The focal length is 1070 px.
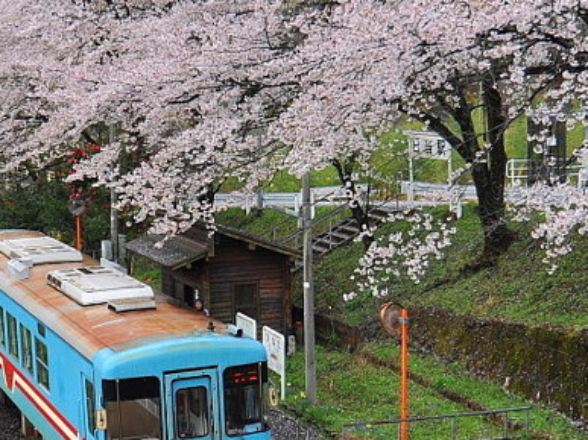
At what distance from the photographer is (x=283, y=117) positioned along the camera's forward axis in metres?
13.0

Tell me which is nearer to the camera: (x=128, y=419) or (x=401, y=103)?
(x=128, y=419)

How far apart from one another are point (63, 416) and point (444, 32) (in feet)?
17.5

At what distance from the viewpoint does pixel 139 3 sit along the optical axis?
18.2 m

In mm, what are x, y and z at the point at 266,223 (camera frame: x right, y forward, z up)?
(-574, 22025, -66)

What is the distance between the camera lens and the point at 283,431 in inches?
496

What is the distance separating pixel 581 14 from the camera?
10292 mm

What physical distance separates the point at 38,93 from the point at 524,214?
8.59 metres

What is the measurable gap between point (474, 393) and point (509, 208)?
137 inches

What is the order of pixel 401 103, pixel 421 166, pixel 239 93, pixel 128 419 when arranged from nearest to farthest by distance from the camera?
pixel 128 419, pixel 401 103, pixel 239 93, pixel 421 166

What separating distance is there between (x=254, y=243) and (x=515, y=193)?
438cm

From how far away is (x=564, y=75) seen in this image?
33.4 ft

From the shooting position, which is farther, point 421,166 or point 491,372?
point 421,166

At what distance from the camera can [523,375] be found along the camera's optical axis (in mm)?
12890

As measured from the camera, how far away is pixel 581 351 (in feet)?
39.2

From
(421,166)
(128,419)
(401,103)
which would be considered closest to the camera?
(128,419)

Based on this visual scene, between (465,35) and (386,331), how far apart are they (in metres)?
6.73

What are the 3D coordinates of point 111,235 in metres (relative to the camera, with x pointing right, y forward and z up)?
(-3.53, 20.52, -0.30)

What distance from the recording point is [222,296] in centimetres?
1534

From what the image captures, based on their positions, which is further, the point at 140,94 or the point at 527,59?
the point at 140,94

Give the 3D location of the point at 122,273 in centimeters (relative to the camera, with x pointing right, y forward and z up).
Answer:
(-197, 1222, -61)

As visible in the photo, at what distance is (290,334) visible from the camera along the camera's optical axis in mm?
16121

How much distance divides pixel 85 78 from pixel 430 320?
650 centimetres
